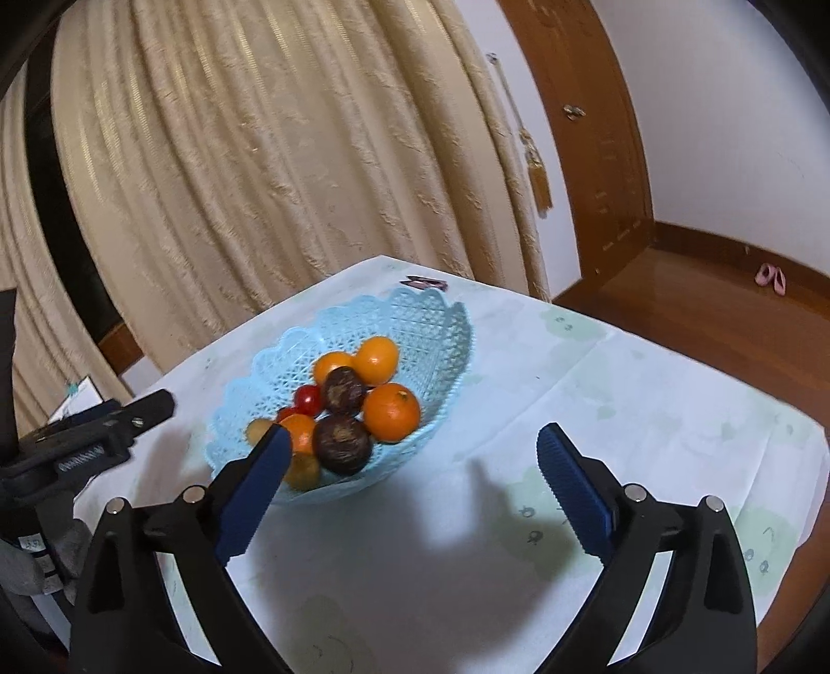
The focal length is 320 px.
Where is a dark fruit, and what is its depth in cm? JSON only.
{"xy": [343, 445], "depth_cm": 18.8}
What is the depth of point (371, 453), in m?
0.20
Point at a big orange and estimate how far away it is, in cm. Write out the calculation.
Position in the image: (390, 419)
Opposite edges: (366, 428), (415, 396)
Span in pixels = sqrt((415 - 366)**2 + (428 - 396)**2) = 59 px
Physical span ~ 3.8 cm
Distance from the camera = focal length * physical span / span in pixels = 320 * 3.8 / 59 = 20.6 cm
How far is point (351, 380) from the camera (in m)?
0.23
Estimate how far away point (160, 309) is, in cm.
62.5
